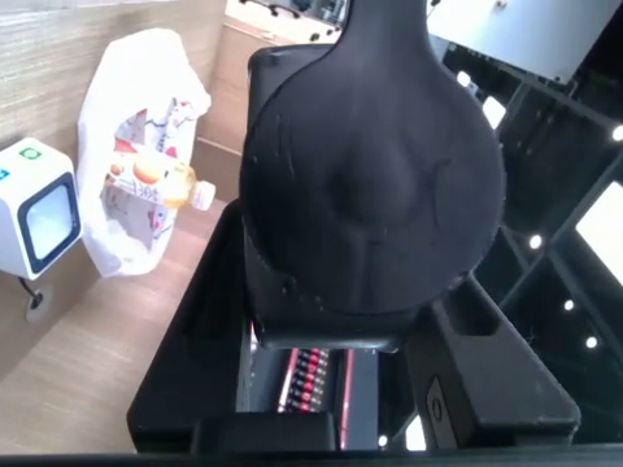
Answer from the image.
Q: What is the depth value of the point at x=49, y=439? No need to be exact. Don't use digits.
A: fifty-three centimetres
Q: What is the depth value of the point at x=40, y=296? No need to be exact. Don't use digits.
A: fifty-eight centimetres
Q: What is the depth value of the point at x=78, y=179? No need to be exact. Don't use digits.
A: fifty centimetres
